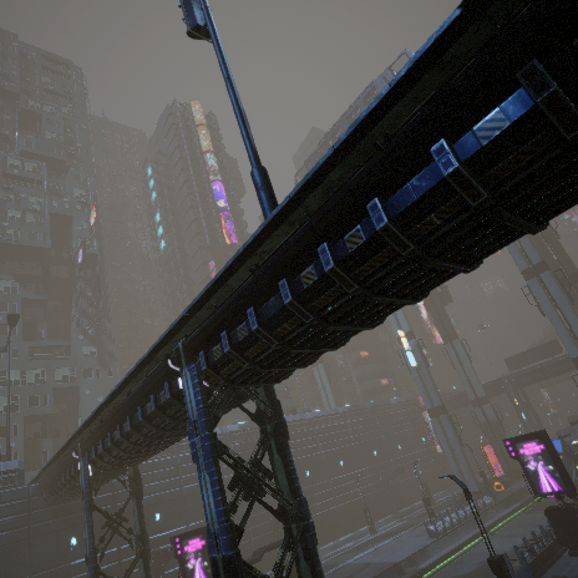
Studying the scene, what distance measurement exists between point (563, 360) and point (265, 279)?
56.0 meters

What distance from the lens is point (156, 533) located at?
1283 inches

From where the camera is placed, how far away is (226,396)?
505 inches

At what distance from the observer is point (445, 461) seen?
198ft

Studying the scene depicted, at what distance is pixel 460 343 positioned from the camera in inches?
2149

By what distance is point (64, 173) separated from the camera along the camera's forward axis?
2489 inches

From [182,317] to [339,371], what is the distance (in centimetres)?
6461

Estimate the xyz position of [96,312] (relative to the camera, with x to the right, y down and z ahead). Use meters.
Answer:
(-26.64, 3.25, 53.90)

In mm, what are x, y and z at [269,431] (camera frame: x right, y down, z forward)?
(-633, 4537, 12412)

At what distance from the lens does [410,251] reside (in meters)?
6.95

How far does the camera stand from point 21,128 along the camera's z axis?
6367 centimetres

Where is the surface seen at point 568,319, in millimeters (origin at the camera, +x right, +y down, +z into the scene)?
(24773, 2798, 36350)

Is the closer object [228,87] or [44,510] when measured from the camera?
[228,87]

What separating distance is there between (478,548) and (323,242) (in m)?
32.8

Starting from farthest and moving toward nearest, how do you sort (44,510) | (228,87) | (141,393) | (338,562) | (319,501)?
(319,501)
(338,562)
(44,510)
(141,393)
(228,87)

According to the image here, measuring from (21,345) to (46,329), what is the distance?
4.38 meters

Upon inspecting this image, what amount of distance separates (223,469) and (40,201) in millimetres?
43538

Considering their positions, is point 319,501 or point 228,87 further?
point 319,501

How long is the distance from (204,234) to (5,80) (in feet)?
127

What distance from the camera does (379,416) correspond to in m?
56.4

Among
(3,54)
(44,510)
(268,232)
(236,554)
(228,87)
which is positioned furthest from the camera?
(3,54)

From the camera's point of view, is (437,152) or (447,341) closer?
(437,152)

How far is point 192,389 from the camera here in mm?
11661
